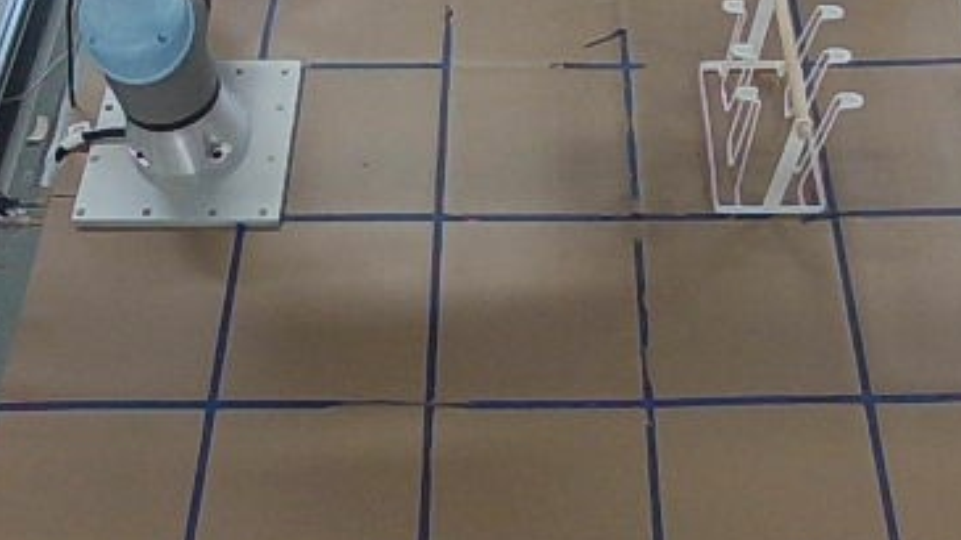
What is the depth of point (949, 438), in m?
1.033
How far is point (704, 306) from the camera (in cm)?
111.7
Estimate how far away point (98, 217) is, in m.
1.179
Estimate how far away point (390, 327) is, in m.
1.108
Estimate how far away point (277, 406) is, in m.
1.061
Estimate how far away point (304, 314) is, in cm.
112.0
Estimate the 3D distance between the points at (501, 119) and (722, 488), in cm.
54.1
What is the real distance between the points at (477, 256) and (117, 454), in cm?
44.8
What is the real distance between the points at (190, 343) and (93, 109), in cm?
37.6
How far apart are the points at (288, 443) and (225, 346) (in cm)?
14.2
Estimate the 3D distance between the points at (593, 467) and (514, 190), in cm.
36.1
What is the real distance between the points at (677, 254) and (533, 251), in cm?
17.2
